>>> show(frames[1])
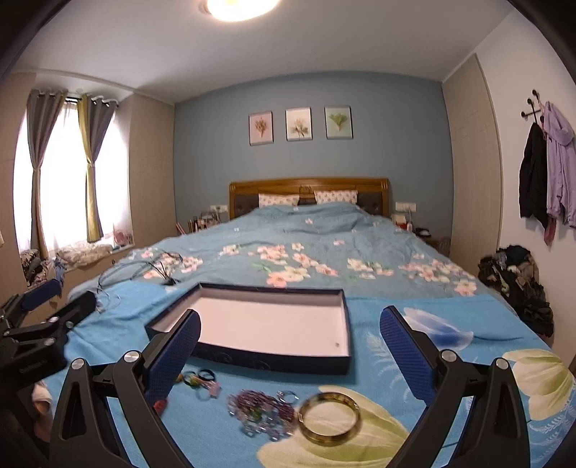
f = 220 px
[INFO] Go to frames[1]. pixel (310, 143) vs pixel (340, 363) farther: pixel (310, 143)
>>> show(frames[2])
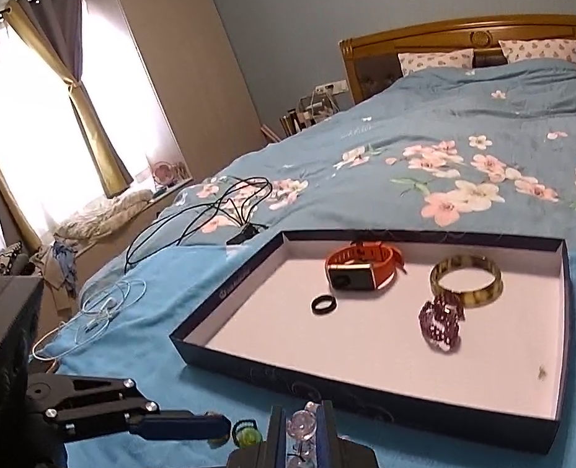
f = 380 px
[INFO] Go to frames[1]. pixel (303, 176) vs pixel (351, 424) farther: pixel (303, 176)
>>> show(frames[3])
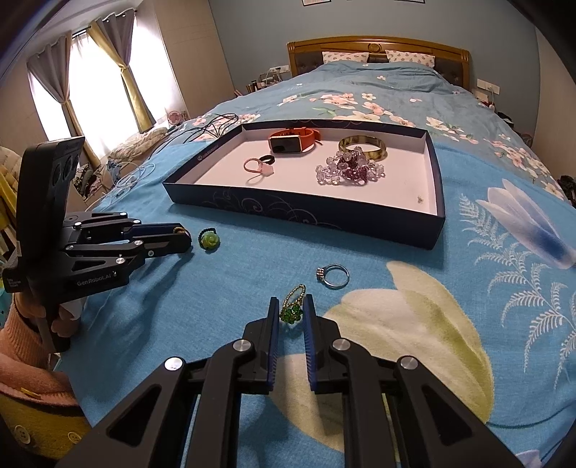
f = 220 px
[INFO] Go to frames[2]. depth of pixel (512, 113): 1.127 meters
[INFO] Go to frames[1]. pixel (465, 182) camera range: 1.689 meters
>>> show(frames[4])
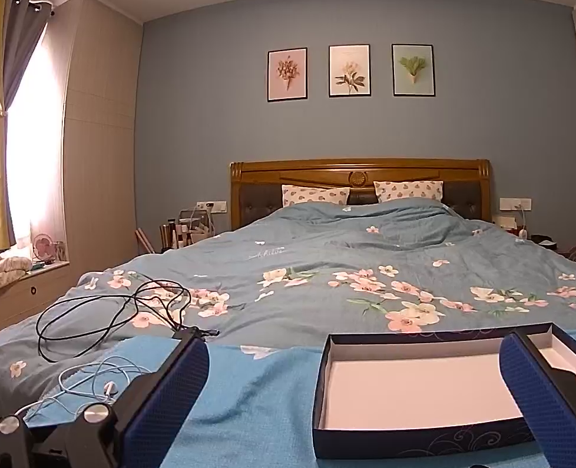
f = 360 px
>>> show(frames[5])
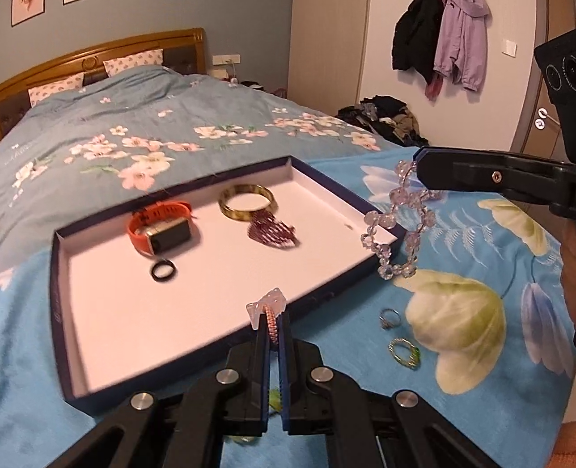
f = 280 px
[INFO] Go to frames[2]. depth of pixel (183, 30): 2.496 meters
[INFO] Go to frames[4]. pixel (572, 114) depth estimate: 1.955 meters
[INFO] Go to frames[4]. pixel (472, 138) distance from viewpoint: 2.194 meters
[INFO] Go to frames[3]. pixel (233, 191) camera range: 0.190 meters
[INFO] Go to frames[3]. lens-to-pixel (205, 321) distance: 0.139 meters
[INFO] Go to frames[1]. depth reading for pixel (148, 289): 0.463 meters
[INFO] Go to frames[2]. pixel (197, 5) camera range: 2.567 meters
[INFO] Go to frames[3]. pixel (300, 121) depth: 0.291 meters
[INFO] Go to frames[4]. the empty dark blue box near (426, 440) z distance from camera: 0.228 meters
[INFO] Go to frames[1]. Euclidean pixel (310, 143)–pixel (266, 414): 2.473 meters
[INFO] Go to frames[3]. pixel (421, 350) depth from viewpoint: 0.099 meters
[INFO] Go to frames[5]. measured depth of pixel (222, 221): 0.275 meters
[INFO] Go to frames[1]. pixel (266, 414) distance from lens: 0.174 meters
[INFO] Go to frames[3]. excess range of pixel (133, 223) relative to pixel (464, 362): 0.083 meters
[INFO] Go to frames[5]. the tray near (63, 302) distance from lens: 0.162 meters
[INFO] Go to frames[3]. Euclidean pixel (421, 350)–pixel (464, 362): 0.031 meters
